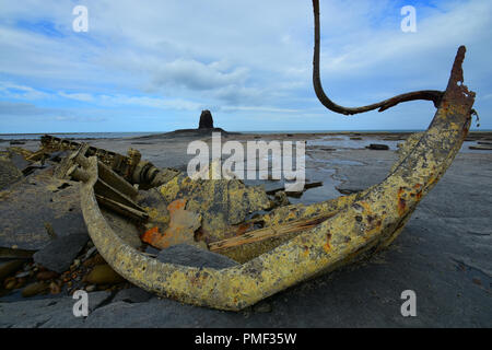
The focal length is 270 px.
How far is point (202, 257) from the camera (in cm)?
166.4
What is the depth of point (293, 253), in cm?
120.4
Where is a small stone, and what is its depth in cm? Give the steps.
Location: (132, 295)
Endpoints: (113, 299), (151, 294)
Size in the image = sqrt((151 - 113)**2 + (299 - 294)**2) = 38 px
True size ~ 23.8 cm
Depth = focal length * true size / size in the image = 270 * 23.8 / 38 = 169.1 cm
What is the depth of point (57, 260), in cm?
208.9
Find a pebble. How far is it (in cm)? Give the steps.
Location: (103, 276)
Endpoints: (88, 275), (124, 279)
Size in the image = sqrt((124 - 88)**2 + (279 - 275)**2) = 36 px
True size ~ 26.3 cm
Depth = focal length * true size / size in the image = 270 * 26.3 / 36 = 197.2 cm
